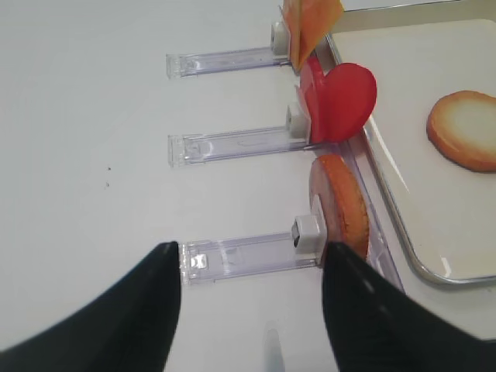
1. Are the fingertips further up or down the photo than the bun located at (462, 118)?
down
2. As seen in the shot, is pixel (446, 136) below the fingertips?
no
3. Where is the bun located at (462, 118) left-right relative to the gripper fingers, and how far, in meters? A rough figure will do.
right by 0.22 meters
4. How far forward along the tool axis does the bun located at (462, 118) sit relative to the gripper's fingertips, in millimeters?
approx. 284 millimeters
